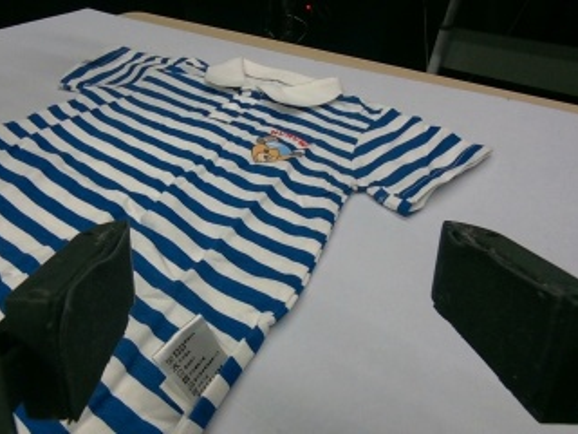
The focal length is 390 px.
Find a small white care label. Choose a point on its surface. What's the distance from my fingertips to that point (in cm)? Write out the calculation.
Where the fingertips would meet: at (279, 239), depth ≈ 11.2 cm
Small white care label: at (192, 358), depth ≈ 15.2 cm
Ahead = object depth - fingertip depth = 15.2 - 11.2 = 4.0 cm
Right of the fingertips ≈ -3.1 cm
Down from the fingertips ≈ 4.9 cm
Straight-line distance = √(ahead² + right² + down²) = √(4.0² + (-3.1)² + 4.9²) = 7.0 cm
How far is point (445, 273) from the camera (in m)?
0.09
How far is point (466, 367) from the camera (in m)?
0.17
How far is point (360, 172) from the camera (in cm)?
27.3
